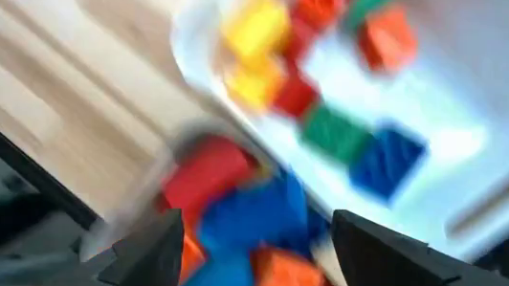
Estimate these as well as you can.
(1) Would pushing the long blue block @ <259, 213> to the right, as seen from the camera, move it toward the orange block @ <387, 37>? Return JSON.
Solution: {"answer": "yes"}
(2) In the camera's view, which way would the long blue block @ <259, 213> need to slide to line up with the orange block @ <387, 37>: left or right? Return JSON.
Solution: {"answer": "right"}
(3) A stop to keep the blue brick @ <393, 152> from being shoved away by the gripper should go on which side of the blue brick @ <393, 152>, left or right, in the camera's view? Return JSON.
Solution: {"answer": "right"}
